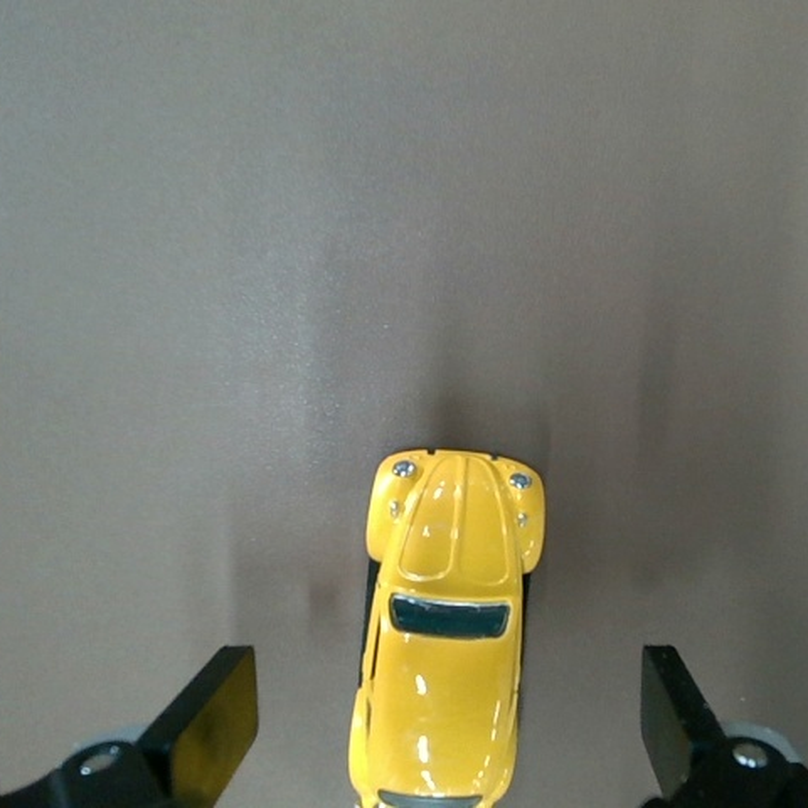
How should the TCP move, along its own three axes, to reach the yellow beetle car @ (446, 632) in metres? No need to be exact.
Left 0.00 m, up 0.01 m, back 0.01 m
